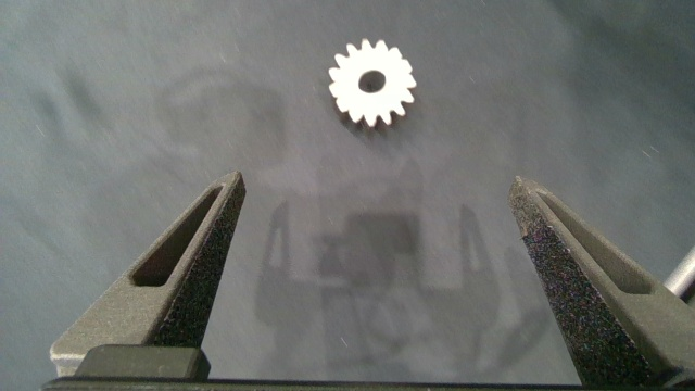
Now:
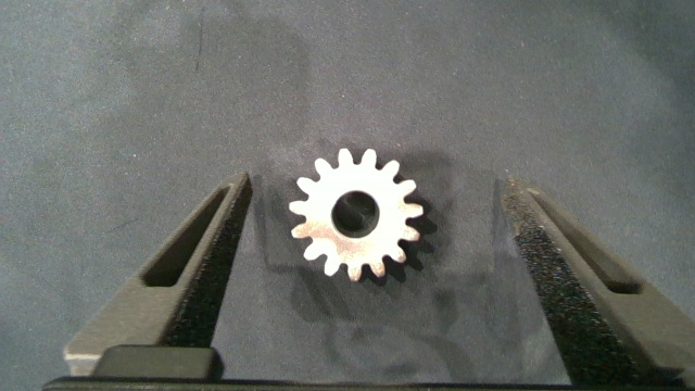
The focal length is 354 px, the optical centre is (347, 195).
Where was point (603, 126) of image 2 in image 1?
[537, 55]
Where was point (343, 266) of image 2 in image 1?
[358, 137]
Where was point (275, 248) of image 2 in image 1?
[312, 123]
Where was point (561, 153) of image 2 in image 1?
[510, 71]
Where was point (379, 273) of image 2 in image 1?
[384, 118]
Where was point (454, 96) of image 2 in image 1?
[437, 30]
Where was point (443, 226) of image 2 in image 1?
[428, 114]
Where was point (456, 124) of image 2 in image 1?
[438, 48]
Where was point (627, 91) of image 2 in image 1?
[553, 33]
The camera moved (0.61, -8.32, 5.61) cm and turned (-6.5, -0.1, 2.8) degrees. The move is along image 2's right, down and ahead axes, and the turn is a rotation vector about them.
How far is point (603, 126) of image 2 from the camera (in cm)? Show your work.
In image 1: (537, 55)
Lens distortion: small
Without the rotation = (537, 55) rotated by (6.5, 0.1, -2.8) degrees = (540, -4)
Parallax in y = -4 − 126 = -130 px
Pixels from centre = -4 − 195 = -199 px
Depth = (focal length × move down − pixels from centre × move ahead) ÷ parallax = (354 × (-8.32) − (-199) × 5.61) ÷ (-130) = (-2945.28 − (-1116.39)) ÷ (-130) = -1828.89 ÷ (-130) = 14.1 cm
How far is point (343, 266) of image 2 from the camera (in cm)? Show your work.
In image 1: (358, 137)
Lens distortion: small
Without the rotation = (358, 137) rotated by (6.5, 0.1, -2.8) degrees = (355, 94)
Parallax in y = 94 − 266 = -172 px
Pixels from centre = 94 − 195 = -101 px
Depth = (focal length × move down − pixels from centre × move ahead) ÷ parallax = (354 × (-8.32) − (-101) × 5.61) ÷ (-172) = (-2945.28 − (-566.61)) ÷ (-172) = -2378.67 ÷ (-172) = 13.8 cm
